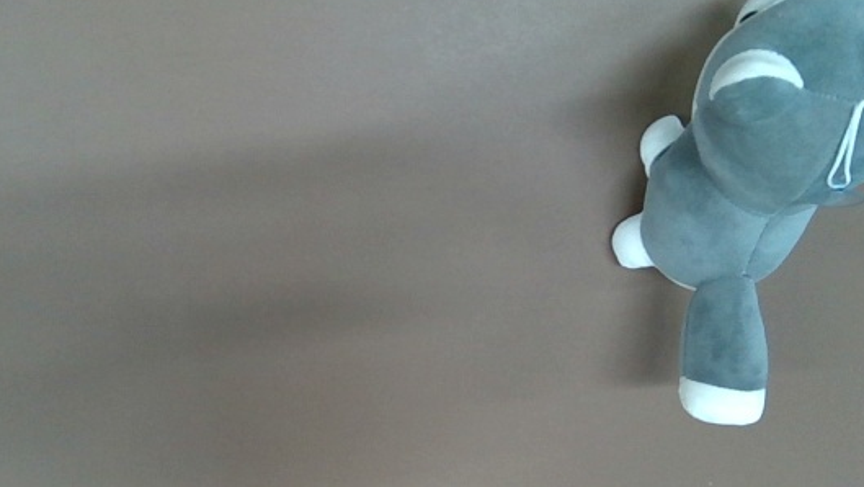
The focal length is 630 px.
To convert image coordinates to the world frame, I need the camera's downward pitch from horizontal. Approx. 75°
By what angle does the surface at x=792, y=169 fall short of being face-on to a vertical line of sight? Approx. 40°
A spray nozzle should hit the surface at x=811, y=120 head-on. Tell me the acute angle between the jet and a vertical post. Approx. 13°
